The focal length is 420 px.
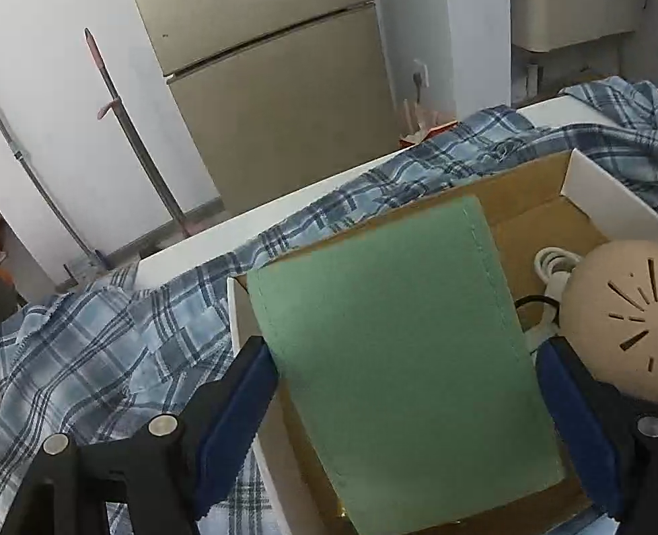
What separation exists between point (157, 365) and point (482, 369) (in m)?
0.225

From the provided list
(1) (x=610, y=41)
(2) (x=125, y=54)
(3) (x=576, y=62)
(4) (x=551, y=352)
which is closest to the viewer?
(4) (x=551, y=352)

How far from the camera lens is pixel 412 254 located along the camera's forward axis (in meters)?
0.108

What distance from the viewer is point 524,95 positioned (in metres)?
1.707

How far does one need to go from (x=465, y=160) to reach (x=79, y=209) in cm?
156.8

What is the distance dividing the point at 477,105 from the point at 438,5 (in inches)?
14.88

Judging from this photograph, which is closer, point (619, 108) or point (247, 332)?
point (247, 332)

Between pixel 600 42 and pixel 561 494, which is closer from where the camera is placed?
pixel 561 494

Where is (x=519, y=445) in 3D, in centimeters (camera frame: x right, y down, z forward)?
(5.3, 5.4, 10.5)

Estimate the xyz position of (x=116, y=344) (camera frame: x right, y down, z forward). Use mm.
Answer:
(-162, 60, 278)

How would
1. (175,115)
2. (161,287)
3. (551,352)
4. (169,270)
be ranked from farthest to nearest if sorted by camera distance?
(175,115) → (169,270) → (161,287) → (551,352)

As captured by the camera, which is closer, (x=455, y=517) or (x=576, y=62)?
(x=455, y=517)

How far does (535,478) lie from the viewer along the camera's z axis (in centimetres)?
10.4

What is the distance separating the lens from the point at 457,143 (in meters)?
0.342

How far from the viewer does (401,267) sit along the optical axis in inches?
4.28

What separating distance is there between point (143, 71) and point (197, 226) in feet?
2.129

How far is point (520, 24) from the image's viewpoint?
111.7 centimetres

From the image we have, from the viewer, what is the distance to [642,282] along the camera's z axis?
12.4 centimetres

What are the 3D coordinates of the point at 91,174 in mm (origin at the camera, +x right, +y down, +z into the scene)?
(-914, -317, 1349)

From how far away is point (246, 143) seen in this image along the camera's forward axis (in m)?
0.986

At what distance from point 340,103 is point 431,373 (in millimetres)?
992

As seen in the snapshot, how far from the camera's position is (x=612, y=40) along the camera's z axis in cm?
151.9

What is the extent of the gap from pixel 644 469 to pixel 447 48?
50.61 inches
